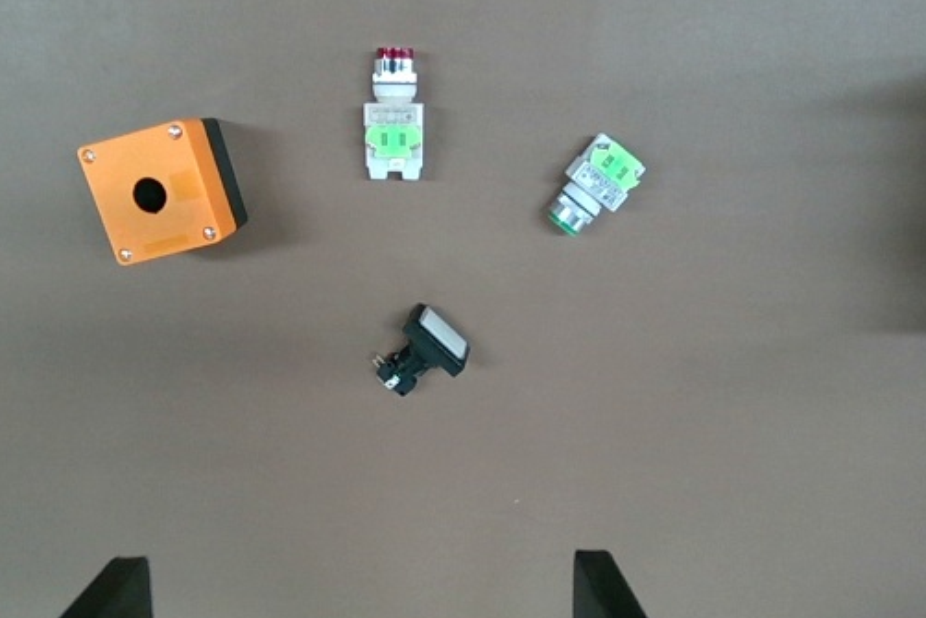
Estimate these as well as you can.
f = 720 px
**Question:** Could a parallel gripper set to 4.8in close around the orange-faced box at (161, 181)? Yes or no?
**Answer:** yes

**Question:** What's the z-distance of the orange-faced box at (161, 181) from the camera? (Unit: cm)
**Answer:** 43.4

